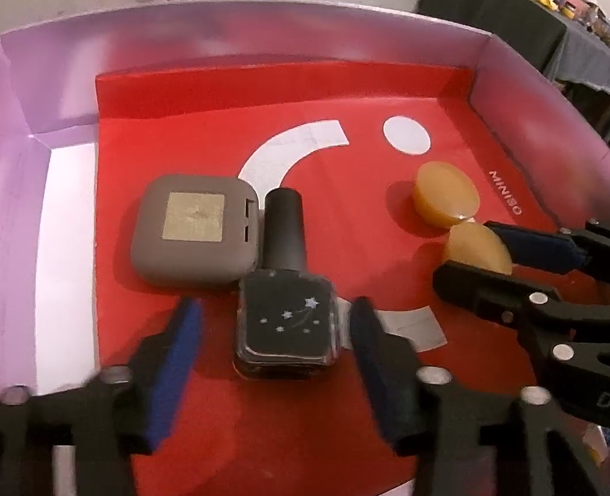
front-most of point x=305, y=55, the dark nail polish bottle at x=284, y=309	The dark nail polish bottle at x=284, y=309
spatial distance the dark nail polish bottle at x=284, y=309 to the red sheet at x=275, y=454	2.0 inches
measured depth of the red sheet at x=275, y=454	4.2 inches
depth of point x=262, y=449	4.2 inches
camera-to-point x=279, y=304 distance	4.6 inches
